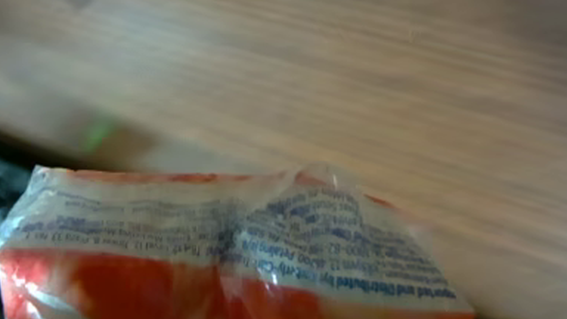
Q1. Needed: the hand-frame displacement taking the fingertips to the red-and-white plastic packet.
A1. 0.3 cm to the left / 2.3 cm up / 2.1 cm back

